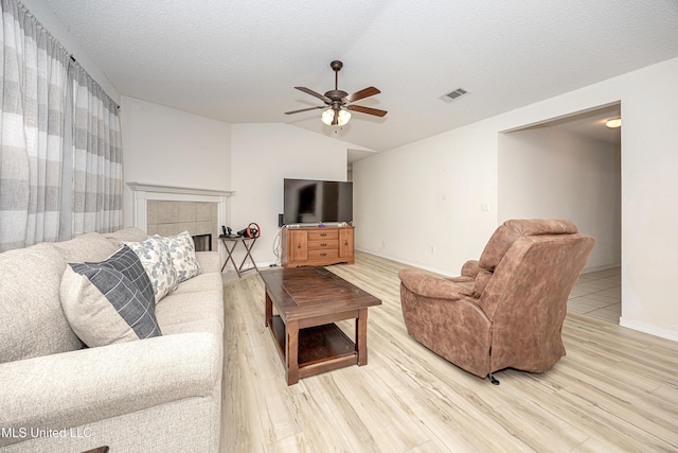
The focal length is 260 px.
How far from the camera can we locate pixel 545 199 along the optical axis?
413 cm

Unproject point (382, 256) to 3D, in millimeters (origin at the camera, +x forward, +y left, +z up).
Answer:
(6070, -1017, -686)

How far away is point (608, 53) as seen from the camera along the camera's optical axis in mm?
2268

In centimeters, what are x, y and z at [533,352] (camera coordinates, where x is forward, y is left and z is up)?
(166, -123, -80)

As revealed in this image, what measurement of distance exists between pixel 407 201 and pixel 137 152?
14.7 feet

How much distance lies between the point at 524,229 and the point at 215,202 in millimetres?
4329

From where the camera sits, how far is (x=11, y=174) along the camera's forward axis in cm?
147

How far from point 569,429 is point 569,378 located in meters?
0.53

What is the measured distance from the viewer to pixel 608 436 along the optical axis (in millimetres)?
1262

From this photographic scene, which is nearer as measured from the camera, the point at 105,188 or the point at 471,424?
the point at 471,424

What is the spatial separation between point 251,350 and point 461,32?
3.12 meters

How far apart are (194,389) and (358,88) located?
3.42 m

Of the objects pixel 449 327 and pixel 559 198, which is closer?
pixel 449 327

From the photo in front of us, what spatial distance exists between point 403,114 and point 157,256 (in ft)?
11.7

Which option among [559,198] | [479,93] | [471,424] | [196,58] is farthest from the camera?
[559,198]

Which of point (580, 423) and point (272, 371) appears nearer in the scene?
point (580, 423)

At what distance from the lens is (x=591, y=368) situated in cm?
180

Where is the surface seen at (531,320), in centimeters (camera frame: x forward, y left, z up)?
(161, -118, -58)

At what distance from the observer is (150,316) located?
3.73 feet

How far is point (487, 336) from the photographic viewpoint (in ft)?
5.06

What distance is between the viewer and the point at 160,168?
12.2ft

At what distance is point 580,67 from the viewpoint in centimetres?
248

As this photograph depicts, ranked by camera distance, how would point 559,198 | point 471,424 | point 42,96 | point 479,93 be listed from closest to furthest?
point 471,424 → point 42,96 → point 479,93 → point 559,198
